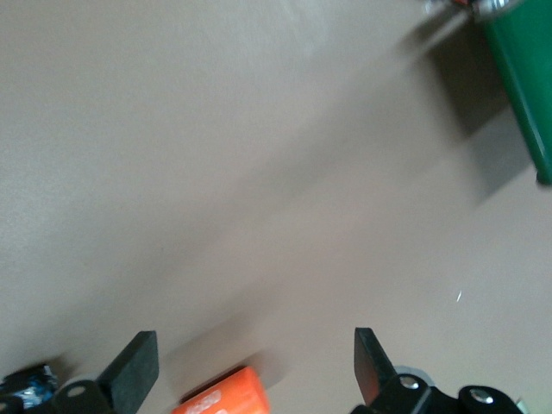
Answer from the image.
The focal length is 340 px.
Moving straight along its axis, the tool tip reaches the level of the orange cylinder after 4.9 inches.
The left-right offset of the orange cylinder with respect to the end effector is 1.0 inches to the left.
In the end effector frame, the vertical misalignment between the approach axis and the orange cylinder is 4.5 inches down.
